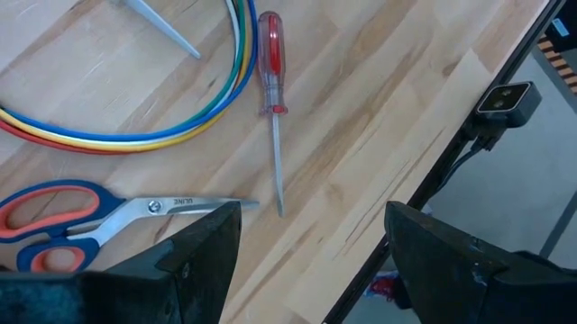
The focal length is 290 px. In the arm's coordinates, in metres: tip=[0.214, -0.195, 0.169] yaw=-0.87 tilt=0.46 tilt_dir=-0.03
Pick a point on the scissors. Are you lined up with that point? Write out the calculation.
Scissors: at (86, 212)
Where the gripper would land: (243, 181)
Gap right in the picture: about -0.129 m
Gap up in the picture: about -0.021 m
Picture right, in the arm's axes = (cos(yaw), sin(yaw)) = (cos(-0.87), sin(-0.87)) = (0.645, -0.764)
Picture up, in the arm's axes = (-sin(yaw), cos(yaw)) = (0.764, 0.645)
Move = gap right * picture right + gap up * picture up = -0.129 * (0.645, -0.764) + (-0.021) * (0.764, 0.645) = (-0.099, 0.085) m
Target = tip + move = (0.214, -0.195) + (-0.099, 0.085) = (0.115, -0.110) m
Length of the move = sqrt((-0.099)^2 + 0.085^2) = 0.130 m
Lined up (within 0.02 m)? 0.130 >= 0.02, so no
